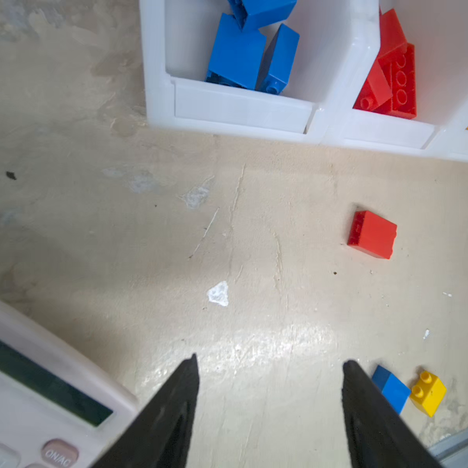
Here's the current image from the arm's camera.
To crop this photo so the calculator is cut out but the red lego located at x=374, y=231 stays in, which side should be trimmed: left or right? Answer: left
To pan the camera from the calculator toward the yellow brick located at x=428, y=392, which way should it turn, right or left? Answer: right
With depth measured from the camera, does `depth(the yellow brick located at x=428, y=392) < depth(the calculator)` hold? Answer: no
